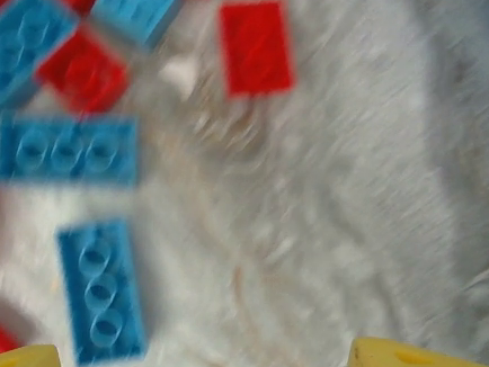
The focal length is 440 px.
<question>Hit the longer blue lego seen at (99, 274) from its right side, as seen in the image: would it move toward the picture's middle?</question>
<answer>no</answer>
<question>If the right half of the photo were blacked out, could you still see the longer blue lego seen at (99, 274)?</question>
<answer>yes</answer>
